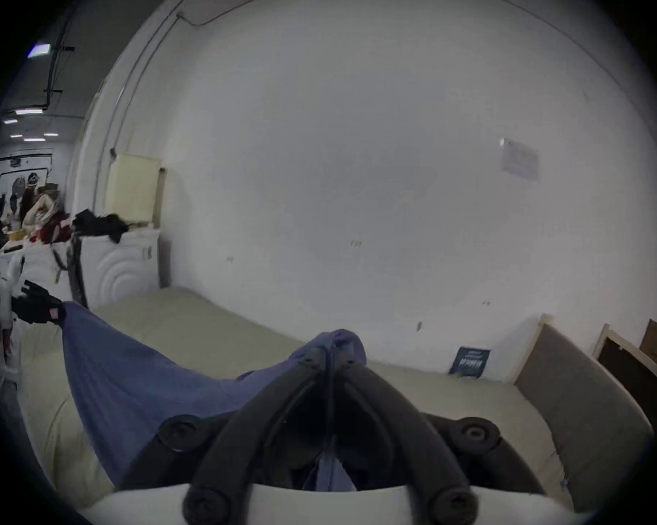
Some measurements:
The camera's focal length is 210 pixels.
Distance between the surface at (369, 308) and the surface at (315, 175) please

about 24.6 in

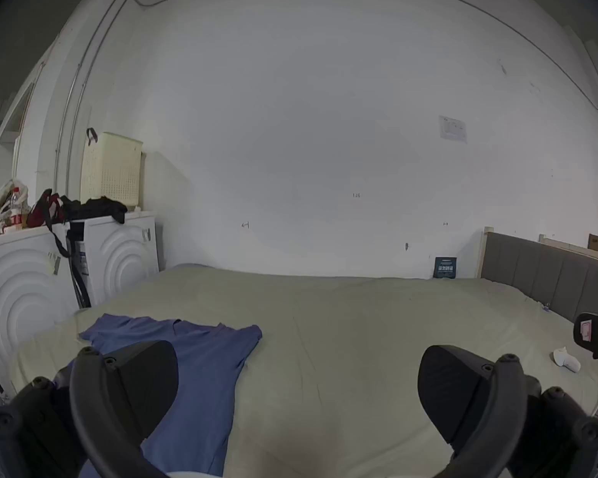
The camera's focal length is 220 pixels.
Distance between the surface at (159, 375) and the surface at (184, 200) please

about 66.1 in

